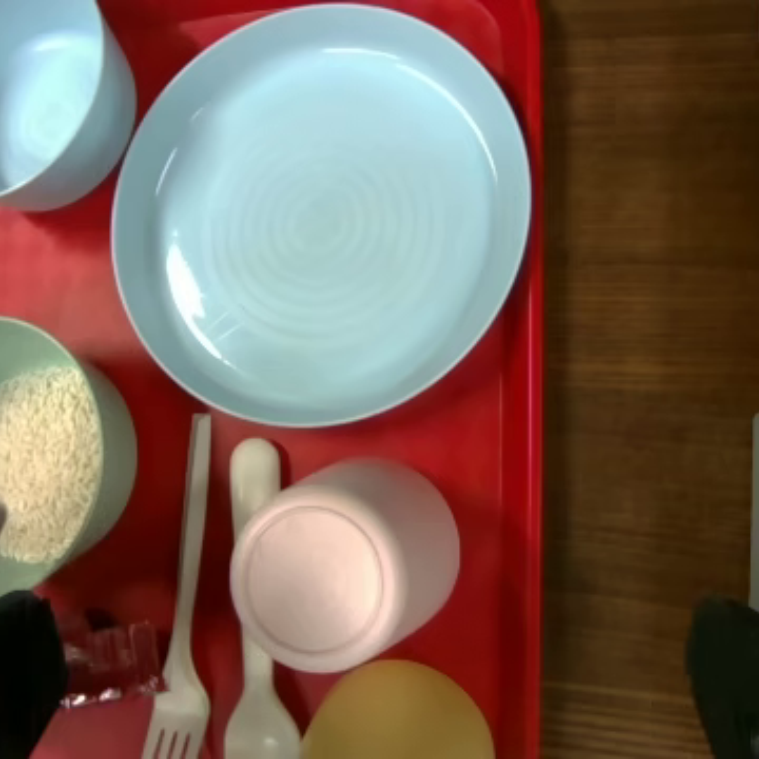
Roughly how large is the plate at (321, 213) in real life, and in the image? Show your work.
Physical span ≈ 18.7 cm
Opposite edges: (166, 371), (475, 62)
Span in the image = √((475 − 166)² + (371 − 62)²) = 437 px
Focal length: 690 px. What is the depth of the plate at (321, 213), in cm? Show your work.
Depth = focal length × physical span / span in the image = 690 × 18.7 / 437 = 29.5 cm
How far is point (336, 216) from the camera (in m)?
0.308
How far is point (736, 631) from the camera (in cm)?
8.5
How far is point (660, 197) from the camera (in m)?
0.283
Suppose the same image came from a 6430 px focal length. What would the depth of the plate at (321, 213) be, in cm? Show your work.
Depth = focal length × physical span / span in the image = 6430 × 18.7 / 437 = 275.2 cm
